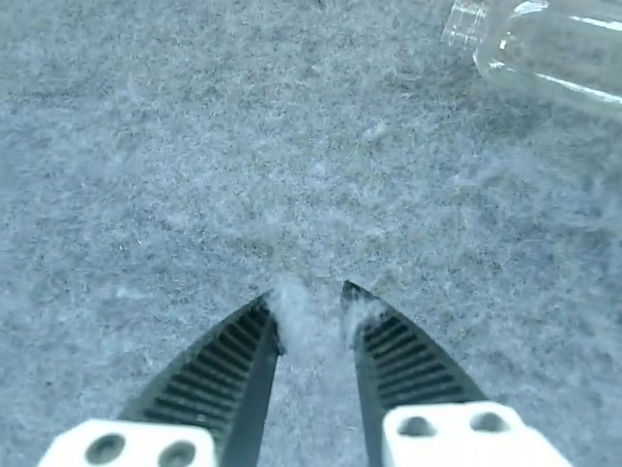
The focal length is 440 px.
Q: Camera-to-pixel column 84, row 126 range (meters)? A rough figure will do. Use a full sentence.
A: The range from the camera to pixel column 84, row 126 is 0.22m.
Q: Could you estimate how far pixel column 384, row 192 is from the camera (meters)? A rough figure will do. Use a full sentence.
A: The camera sees pixel column 384, row 192 at a depth of 0.20m.
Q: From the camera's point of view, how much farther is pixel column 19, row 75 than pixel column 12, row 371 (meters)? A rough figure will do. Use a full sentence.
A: The additional distance from the camera to pixel column 19, row 75, beyond pixel column 12, row 371, is 0.04m.
